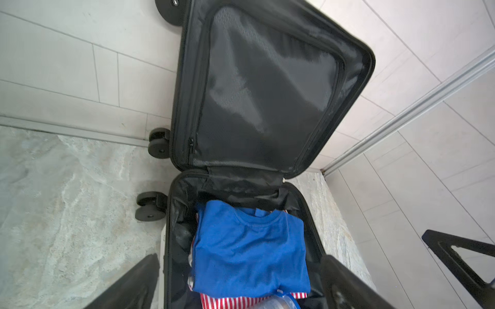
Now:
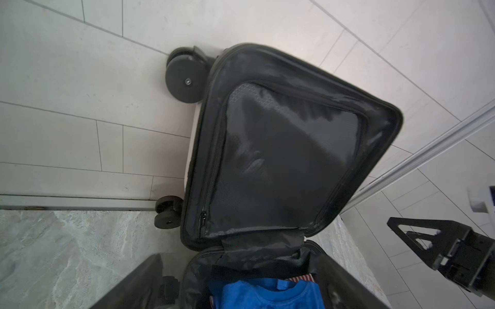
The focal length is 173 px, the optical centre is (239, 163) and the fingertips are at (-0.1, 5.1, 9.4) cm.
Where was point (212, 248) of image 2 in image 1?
[197, 170]
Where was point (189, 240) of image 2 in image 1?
[178, 163]
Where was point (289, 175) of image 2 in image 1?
[270, 113]
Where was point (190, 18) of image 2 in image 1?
out of view
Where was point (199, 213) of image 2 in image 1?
[187, 138]
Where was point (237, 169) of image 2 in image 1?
[220, 98]
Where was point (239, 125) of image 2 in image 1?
[222, 52]
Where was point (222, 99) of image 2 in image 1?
[204, 18]
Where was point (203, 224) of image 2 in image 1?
[191, 151]
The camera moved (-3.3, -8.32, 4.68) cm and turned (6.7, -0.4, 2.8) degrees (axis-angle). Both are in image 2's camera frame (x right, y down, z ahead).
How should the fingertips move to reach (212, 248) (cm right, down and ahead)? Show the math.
Match in image 1: (197, 170)
Lens distortion: small, but non-square pixels can throw off triangulation
Depth by eye ~ 31.3 cm
Right of the camera ~ -5.0 cm
Down from the camera ~ 14.3 cm
Offset = (right, down, depth) - fingertips = (-5.0, 14.3, 31.3) - (-0.1, 5.1, 9.4) = (-4.9, 9.2, 21.9) cm
Between the fingers? no
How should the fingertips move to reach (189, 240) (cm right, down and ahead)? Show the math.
Match in image 1: (178, 163)
Lens distortion: small, but non-square pixels can throw off triangulation
Depth by eye ~ 31.2 cm
Right of the camera ~ -9.0 cm
Down from the camera ~ 12.9 cm
Offset = (right, down, depth) - fingertips = (-9.0, 12.9, 31.2) - (-0.1, 5.1, 9.4) = (-8.9, 7.8, 21.8) cm
Between the fingers? no
